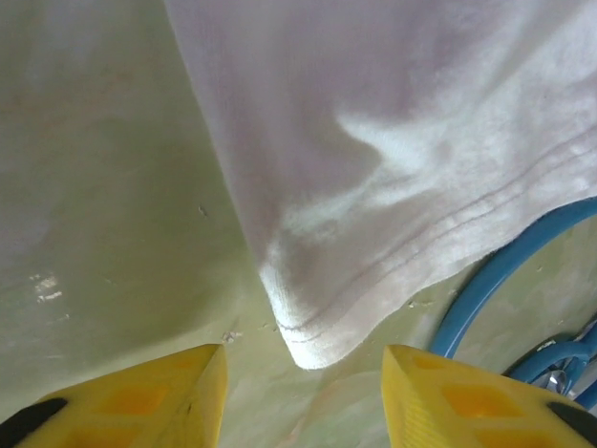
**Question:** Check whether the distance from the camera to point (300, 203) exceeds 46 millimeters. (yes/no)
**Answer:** Yes.

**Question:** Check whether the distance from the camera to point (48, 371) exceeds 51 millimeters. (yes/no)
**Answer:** Yes.

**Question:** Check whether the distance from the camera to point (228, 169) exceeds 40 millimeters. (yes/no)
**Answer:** Yes.

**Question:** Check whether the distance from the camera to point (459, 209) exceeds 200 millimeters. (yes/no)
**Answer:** No.

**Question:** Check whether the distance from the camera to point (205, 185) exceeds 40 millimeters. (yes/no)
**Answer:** Yes.

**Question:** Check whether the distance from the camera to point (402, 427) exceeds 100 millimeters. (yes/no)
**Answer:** No.

